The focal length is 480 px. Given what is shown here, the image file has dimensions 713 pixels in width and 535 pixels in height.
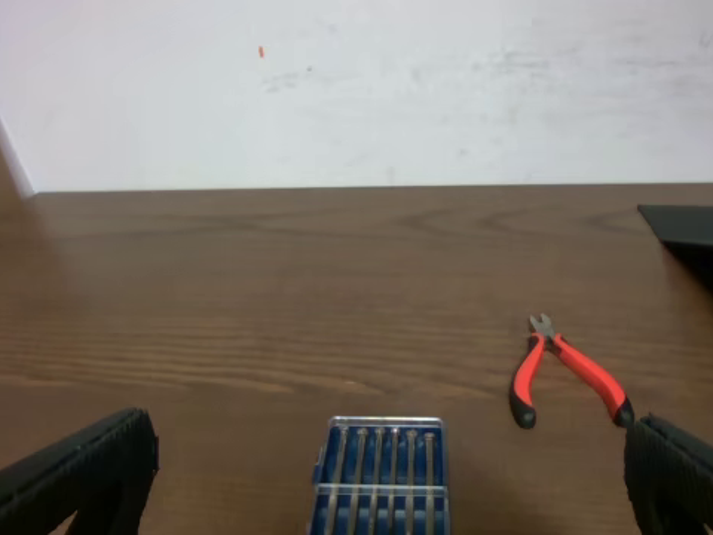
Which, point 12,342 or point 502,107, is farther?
point 502,107

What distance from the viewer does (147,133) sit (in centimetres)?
63.9

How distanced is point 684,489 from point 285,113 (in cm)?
58.4

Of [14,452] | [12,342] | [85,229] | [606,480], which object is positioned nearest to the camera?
[606,480]

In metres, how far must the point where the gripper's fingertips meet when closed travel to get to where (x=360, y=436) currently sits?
0.202

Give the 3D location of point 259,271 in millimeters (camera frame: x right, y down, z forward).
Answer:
(-93, 4, 476)

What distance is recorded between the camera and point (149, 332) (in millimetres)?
409

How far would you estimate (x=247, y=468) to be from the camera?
28.7 centimetres

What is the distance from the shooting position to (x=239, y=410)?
0.326m

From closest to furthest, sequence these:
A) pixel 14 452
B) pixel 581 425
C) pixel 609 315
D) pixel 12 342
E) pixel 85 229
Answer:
pixel 581 425 → pixel 14 452 → pixel 609 315 → pixel 12 342 → pixel 85 229

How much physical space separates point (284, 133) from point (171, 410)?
0.383m

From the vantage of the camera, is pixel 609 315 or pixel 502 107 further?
pixel 502 107

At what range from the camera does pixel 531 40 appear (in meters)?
0.506

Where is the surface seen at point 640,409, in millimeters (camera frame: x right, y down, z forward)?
(179, 89, 288)

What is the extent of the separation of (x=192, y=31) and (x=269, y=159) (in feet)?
0.542

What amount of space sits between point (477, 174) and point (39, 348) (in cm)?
48.3

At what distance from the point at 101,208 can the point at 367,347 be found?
1.492 feet

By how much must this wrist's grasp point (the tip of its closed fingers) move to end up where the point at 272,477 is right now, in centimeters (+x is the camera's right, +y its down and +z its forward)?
(-5.4, 8.6, 18.4)

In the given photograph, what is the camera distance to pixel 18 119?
0.661m

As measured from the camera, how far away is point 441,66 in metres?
0.535

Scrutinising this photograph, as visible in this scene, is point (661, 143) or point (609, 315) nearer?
point (609, 315)

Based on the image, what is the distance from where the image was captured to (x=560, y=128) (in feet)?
1.795

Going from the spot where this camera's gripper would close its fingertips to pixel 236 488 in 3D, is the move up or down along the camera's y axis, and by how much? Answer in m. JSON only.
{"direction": "down", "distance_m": 0.090}

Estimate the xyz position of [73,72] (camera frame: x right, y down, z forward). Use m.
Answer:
(-0.345, -0.239, 0.613)

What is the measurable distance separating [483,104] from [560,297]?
26.6 centimetres

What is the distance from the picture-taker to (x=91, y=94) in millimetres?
624

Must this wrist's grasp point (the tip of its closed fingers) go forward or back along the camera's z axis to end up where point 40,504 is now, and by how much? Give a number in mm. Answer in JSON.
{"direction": "back", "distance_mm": 26}
